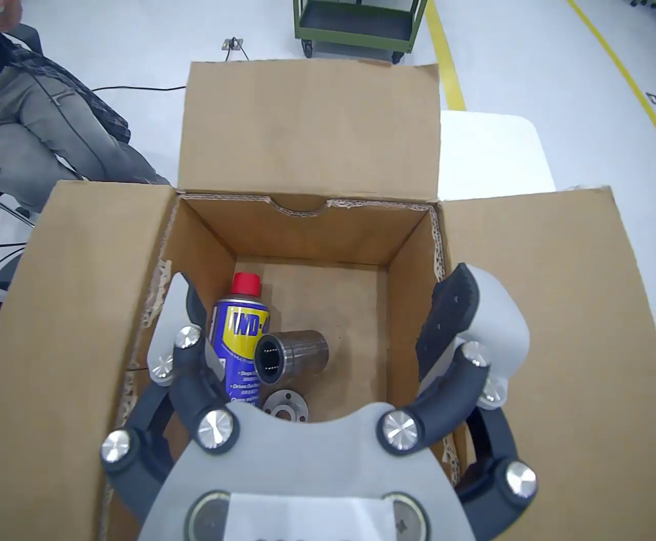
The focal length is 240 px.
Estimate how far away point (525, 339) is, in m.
0.07
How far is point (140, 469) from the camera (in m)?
0.06
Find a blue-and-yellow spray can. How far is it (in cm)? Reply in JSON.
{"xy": [240, 332], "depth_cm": 25.4}
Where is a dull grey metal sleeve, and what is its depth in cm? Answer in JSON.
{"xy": [294, 352], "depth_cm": 23.9}
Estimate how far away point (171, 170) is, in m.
1.07
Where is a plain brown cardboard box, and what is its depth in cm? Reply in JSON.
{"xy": [307, 127], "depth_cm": 20.7}
